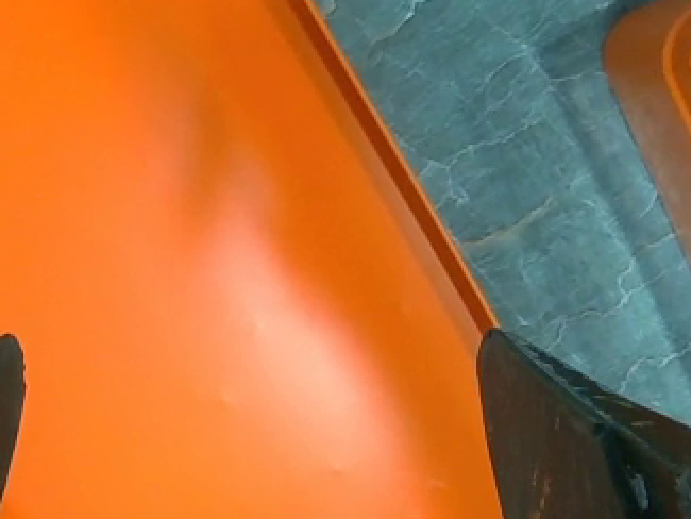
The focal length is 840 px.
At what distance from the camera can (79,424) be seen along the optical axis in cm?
29.1

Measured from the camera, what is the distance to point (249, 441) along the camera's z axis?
0.293 m

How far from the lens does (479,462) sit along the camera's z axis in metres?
0.296

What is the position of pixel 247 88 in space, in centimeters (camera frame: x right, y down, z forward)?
(-3.2, -5.5, 26.5)

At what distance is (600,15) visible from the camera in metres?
0.261

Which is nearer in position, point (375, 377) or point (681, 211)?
point (681, 211)

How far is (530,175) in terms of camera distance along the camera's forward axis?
27.3 centimetres

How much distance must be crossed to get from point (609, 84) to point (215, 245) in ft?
0.442

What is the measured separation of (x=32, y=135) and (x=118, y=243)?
0.150ft

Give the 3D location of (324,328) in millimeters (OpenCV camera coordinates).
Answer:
(-8, 23, 284)

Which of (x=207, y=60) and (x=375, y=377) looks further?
(x=375, y=377)

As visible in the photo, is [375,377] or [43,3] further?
[375,377]

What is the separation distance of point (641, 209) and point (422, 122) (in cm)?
7.5

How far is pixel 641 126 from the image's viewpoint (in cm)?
25.8

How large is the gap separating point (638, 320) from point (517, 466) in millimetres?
168

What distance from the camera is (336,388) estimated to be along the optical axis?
0.288 m

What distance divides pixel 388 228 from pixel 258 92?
0.061 m

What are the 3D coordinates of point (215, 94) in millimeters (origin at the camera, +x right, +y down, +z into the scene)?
(-42, -53, 265)

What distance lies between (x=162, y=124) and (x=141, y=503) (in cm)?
13.7

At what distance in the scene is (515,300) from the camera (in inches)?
11.12

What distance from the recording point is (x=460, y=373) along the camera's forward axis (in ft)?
0.945
